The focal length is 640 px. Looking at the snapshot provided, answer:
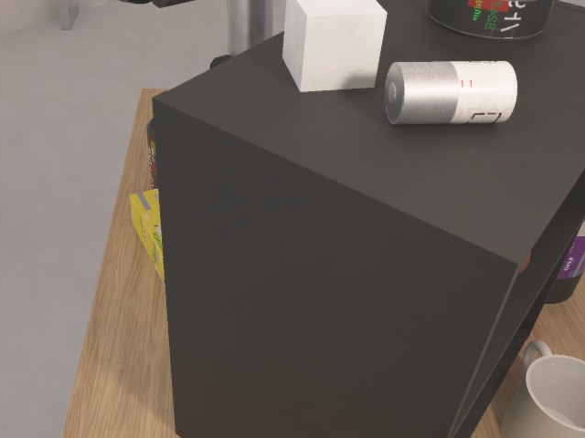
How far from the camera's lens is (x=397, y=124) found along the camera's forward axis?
1.148ft

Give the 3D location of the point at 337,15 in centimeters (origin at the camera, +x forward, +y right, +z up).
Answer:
(35.3, 2.4, 11.1)

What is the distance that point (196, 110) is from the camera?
35.1 centimetres

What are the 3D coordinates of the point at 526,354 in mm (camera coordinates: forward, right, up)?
(629, 223, -130)

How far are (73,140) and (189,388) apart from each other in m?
1.86

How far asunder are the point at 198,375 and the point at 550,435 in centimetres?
29.3

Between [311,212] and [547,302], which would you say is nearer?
[311,212]

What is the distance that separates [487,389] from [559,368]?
0.07 meters

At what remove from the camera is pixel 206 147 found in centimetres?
35.3

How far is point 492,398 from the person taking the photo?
0.62m

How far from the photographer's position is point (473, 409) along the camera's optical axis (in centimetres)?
60.8

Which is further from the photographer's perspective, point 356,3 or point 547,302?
point 547,302

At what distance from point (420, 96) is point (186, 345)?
25.9 centimetres

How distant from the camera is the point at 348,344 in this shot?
1.199ft

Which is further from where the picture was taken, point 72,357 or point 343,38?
point 72,357

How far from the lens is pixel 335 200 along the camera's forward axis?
1.038 ft

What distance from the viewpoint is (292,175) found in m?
0.33
